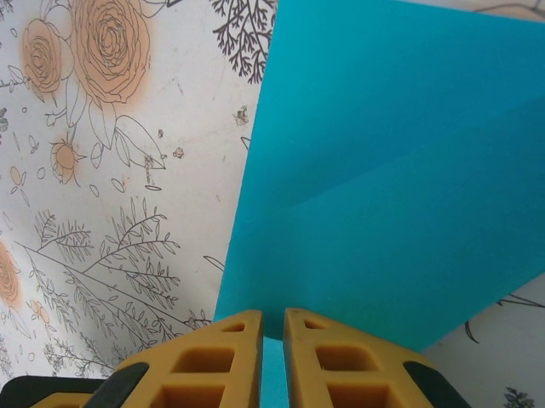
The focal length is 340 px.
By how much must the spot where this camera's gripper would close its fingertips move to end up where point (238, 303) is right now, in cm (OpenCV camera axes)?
(-1.1, -0.5, 0.3)

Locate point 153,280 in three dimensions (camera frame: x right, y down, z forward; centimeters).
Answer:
(-4.4, 2.8, 12.3)

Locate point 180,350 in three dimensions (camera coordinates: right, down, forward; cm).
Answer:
(-1.9, 3.1, 6.9)

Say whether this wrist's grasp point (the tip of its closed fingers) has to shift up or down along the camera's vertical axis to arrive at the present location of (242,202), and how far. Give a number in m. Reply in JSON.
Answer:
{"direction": "up", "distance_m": 0.034}

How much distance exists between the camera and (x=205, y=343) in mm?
72

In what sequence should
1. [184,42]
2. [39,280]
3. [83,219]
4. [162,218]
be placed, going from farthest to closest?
[39,280] > [83,219] > [162,218] > [184,42]

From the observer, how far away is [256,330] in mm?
78

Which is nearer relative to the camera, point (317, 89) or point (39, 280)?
point (317, 89)

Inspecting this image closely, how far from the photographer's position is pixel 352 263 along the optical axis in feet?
0.248

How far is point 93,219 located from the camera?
13.4 centimetres

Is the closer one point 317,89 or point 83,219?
point 317,89

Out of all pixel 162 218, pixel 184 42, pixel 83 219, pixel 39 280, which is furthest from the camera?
pixel 39 280

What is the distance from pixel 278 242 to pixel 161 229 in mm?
48

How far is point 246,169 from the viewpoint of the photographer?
8.5 cm

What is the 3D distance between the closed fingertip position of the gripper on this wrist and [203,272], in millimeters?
30

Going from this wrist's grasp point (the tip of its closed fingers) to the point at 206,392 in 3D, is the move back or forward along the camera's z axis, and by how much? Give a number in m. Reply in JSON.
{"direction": "back", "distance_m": 0.034}

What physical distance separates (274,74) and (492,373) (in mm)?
79

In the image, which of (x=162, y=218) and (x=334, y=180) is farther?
(x=162, y=218)

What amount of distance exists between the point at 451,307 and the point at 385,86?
4.6cm

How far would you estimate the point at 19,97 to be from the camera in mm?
143

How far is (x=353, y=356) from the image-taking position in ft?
0.238

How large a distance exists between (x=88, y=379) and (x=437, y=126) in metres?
0.131

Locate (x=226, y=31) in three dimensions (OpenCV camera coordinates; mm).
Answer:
(-12, -43, 83)

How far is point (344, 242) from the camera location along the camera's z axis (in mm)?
75

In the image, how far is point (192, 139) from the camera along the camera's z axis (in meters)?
0.097

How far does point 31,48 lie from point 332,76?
127 mm

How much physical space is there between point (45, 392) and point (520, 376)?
0.130 metres
